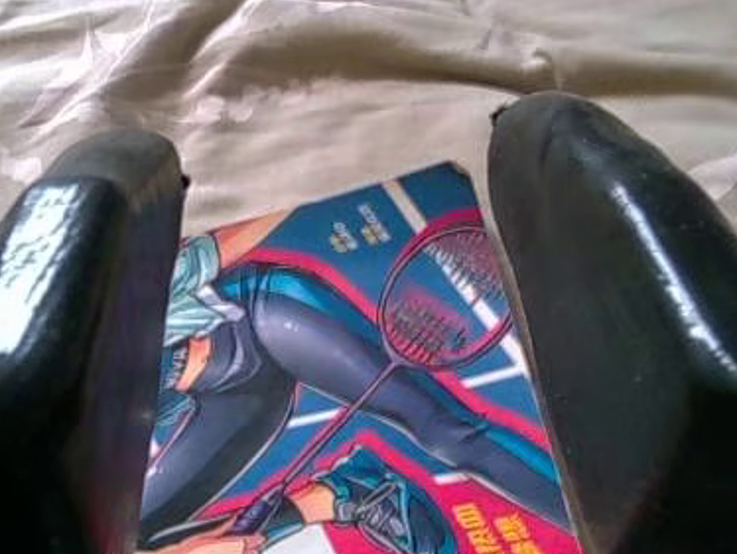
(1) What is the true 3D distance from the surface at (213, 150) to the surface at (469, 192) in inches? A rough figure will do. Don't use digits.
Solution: five inches
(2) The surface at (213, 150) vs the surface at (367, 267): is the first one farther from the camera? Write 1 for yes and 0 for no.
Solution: 1
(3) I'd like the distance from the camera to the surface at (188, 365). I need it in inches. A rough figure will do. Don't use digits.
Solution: ten inches
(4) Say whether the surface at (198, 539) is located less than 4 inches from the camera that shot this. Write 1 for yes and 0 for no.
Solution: 0
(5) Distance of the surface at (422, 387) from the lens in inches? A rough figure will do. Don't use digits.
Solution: nine inches
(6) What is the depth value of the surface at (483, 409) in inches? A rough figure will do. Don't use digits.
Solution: nine inches
